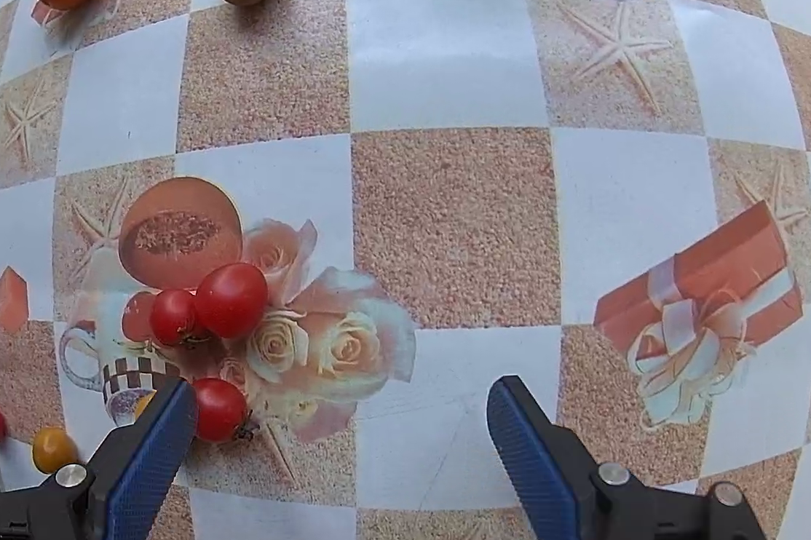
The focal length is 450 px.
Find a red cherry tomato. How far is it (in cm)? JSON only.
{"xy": [232, 296], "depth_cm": 13.0}
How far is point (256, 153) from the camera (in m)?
0.148
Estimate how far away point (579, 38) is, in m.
0.127
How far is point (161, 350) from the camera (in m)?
0.153
